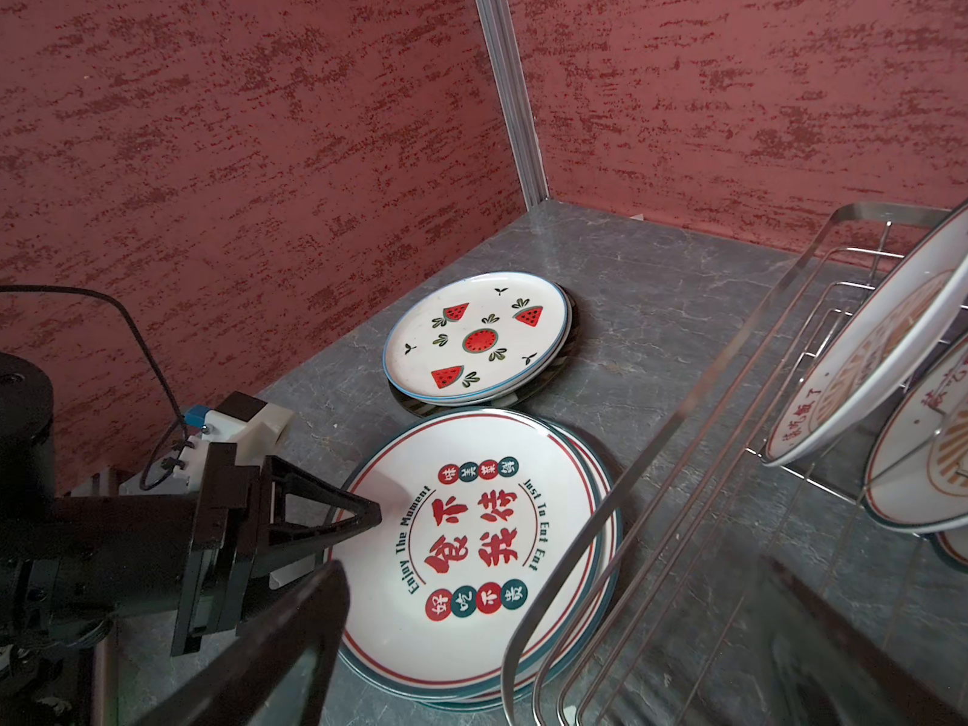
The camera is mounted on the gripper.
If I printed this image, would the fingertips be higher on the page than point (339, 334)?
No.
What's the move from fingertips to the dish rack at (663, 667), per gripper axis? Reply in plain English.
That's 2.9 in to the right, 6.9 in down and 2.9 in forward.
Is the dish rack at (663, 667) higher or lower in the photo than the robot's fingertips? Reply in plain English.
The dish rack at (663, 667) is lower in the photo.
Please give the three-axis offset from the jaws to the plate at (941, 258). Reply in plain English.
About 9.1 in to the right, 1.1 in up and 6.6 in forward.
